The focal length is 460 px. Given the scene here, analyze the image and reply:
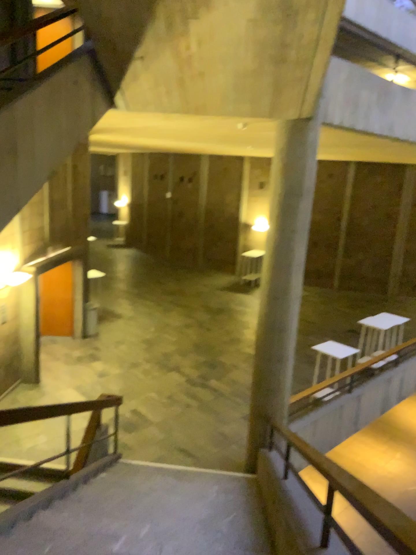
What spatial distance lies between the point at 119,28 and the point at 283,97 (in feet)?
5.87

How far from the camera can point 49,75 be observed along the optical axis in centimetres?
392

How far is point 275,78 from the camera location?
468cm

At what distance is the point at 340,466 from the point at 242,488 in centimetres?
315

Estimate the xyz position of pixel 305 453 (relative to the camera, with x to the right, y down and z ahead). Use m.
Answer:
(0.55, 1.02, 2.62)

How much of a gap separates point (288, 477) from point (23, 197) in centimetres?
298

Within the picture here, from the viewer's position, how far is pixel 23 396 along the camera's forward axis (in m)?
4.20

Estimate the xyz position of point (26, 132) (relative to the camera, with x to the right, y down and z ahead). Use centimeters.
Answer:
(-139, -107, 357)

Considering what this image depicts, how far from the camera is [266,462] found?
4.41m

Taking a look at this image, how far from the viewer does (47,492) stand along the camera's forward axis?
3.88 metres

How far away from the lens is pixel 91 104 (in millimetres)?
4754

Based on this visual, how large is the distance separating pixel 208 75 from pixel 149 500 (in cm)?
420

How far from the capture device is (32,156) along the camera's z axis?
3707 millimetres

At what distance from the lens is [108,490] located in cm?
435

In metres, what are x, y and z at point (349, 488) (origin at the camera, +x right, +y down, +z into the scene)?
(0.55, 0.85, 1.82)

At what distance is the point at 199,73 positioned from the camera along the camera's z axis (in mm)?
4805
